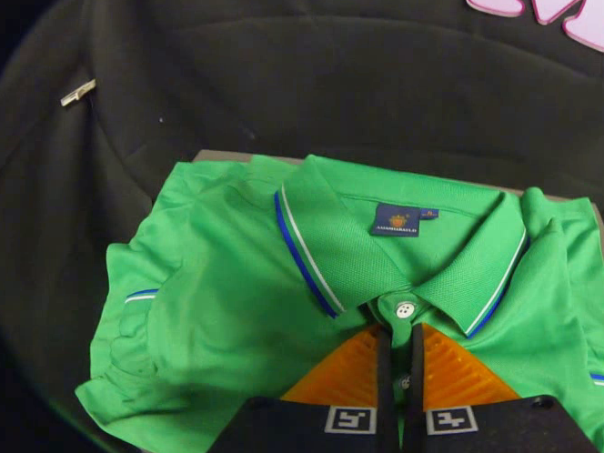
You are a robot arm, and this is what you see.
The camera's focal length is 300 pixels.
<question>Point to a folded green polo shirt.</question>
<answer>226,301</answer>
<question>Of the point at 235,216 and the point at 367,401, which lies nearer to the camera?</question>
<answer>The point at 367,401.</answer>
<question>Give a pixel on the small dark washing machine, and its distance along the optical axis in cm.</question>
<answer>Not in this picture.</answer>
